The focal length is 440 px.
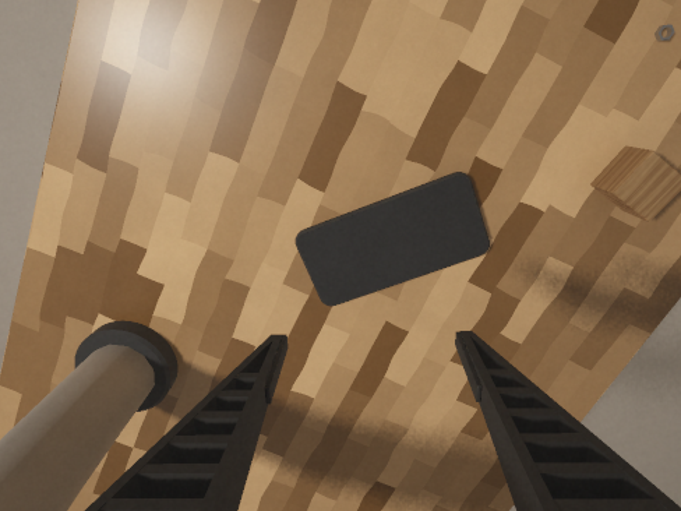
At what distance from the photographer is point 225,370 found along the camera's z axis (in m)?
0.424

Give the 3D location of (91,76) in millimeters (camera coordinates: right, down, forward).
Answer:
(-191, -138, 341)

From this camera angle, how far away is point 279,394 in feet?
1.412

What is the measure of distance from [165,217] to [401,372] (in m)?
0.254

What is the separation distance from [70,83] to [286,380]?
0.309 meters

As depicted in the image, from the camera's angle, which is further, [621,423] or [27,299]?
[621,423]

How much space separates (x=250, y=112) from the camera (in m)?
0.344

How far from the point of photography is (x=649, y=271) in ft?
1.211

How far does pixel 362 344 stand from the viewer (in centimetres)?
40.7

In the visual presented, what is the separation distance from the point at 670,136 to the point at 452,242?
0.592 feet

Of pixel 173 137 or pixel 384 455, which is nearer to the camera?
pixel 173 137

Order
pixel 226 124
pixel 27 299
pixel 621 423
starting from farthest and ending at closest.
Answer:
1. pixel 621 423
2. pixel 27 299
3. pixel 226 124

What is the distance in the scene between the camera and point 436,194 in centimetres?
34.9

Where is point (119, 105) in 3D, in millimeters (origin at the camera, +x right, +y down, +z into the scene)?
(-173, -117, 347)

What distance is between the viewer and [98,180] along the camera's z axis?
36.8 cm

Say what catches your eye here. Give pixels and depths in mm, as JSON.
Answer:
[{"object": "nut", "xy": [669, 32], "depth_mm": 308}, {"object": "phone", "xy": [394, 239], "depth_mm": 363}, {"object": "block", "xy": [639, 182], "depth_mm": 310}]

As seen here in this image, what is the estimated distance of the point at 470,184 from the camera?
13.59 inches

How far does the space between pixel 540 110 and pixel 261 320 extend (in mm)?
290
